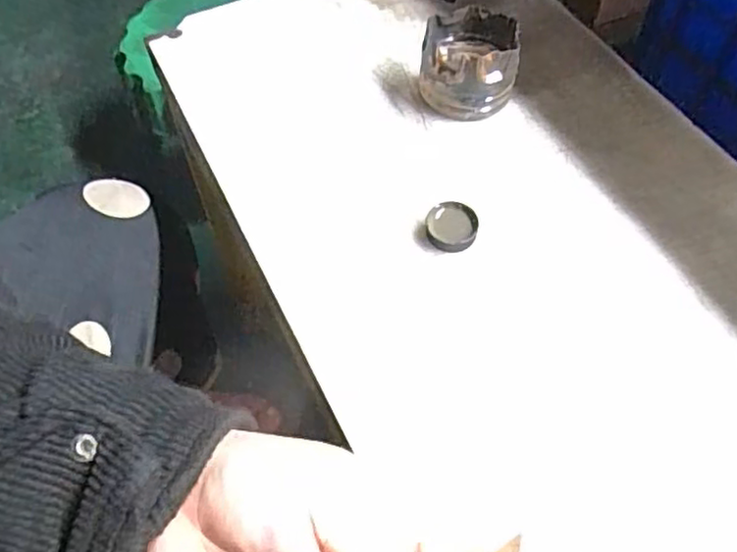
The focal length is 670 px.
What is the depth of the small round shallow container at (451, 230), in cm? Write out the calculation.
Edge pixels: (424, 226), (478, 226)
Physical span ≈ 3.2 cm
Span in pixels = 478 − 424 = 54 px
Depth = focal length × physical span / span in pixels = 670 × 3.2 / 54 = 39.7 cm
